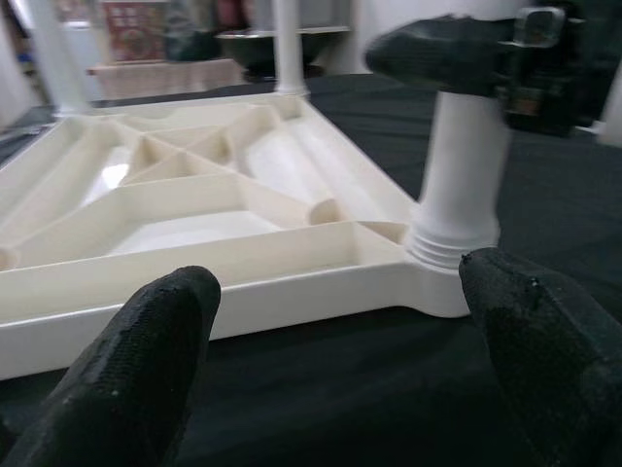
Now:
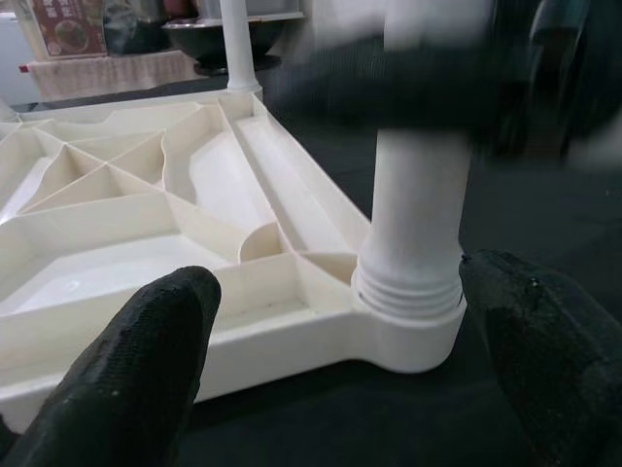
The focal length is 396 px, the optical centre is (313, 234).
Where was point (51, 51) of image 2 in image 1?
[117, 56]
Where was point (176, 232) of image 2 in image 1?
[243, 206]
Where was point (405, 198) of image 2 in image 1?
[453, 167]
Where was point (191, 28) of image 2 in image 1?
[244, 38]
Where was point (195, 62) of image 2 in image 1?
[244, 70]
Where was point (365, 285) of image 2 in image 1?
[415, 243]
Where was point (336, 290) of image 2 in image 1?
[388, 247]
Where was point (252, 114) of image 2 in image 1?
[300, 114]
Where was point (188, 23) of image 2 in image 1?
[240, 34]
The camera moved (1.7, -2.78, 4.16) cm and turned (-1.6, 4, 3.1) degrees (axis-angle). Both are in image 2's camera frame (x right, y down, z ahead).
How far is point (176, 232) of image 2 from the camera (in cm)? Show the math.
In image 1: (243, 206)
Lens distortion: small
Without the rotation = (243, 206) rotated by (1.6, -4, -3.1) degrees = (212, 199)
Shift in x = 212 - 176 = 36 px
Pixels from centre = 212 - 313 = -101 px
Depth = (focal length * move right - pixels from centre * move ahead) / shift = (396 * 1.7 - (-101) * 4.16) / 36 = (673.2 - (-420.16)) / 36 = 1093.36 / 36 = 30.4 cm
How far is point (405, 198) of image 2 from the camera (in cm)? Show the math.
In image 1: (453, 167)
Lens distortion: small
Without the rotation = (453, 167) rotated by (1.6, -4, -3.1) degrees = (419, 151)
Shift in y = 151 - 198 = -47 px
Pixels from centre = 151 - 234 = -83 px
Depth = (focal length * move down - pixels from centre * move ahead) / shift = (396 * (-2.78) - (-83) * 4.16) / (-47) = (-1100.88 - (-345.28)) / (-47) = -755.6 / (-47) = 16.1 cm
